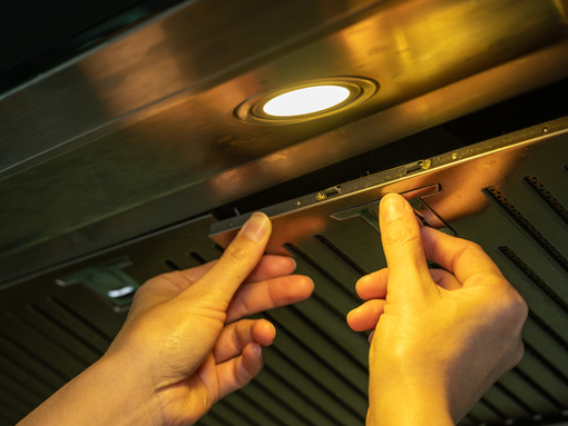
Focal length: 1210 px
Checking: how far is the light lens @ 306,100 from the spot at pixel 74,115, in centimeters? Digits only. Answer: 12
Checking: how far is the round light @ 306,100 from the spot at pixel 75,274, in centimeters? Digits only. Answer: 23
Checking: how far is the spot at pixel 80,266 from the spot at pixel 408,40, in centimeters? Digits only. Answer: 31
